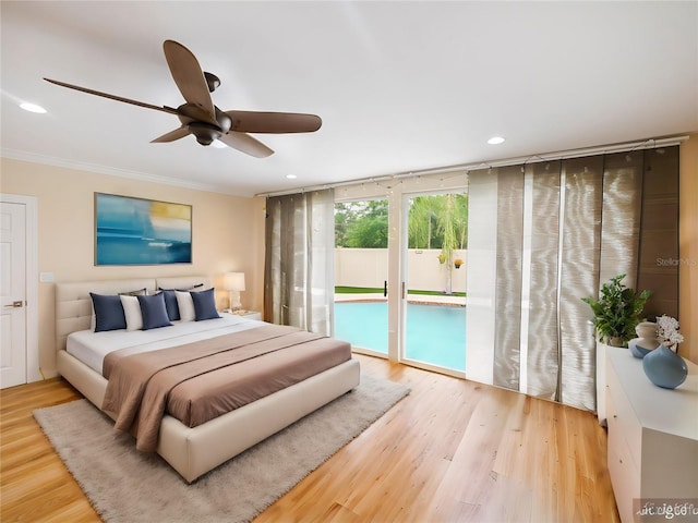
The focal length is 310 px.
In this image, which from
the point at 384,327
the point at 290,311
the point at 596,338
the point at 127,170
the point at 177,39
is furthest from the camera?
the point at 384,327

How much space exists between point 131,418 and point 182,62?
7.82 ft

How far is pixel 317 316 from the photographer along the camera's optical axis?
482 centimetres

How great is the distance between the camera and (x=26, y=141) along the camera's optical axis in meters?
2.94

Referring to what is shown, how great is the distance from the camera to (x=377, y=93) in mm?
2008

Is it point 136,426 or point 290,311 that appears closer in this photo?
point 136,426

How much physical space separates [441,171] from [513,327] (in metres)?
1.93

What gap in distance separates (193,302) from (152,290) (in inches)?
23.3

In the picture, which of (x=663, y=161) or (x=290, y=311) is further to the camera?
(x=290, y=311)

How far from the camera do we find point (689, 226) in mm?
2539

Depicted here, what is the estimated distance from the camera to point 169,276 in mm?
4520

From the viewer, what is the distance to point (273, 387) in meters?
2.50

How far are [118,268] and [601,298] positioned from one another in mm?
5365

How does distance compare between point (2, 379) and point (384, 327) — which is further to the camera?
point (384, 327)

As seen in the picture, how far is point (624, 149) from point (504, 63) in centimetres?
192

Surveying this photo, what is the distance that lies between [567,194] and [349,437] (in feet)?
9.75

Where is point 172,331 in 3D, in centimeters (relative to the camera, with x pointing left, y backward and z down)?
(198, -352, 79)

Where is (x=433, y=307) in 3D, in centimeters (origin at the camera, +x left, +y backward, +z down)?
(-202, -748, 111)

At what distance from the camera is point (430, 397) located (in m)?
3.24

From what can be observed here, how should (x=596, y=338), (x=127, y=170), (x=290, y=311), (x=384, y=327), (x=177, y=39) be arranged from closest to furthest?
(x=177, y=39) → (x=596, y=338) → (x=127, y=170) → (x=290, y=311) → (x=384, y=327)

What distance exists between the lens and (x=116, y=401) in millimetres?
2504

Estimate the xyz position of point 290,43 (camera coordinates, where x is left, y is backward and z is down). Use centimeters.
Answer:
(29, -154, -107)

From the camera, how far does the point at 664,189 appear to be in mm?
2602
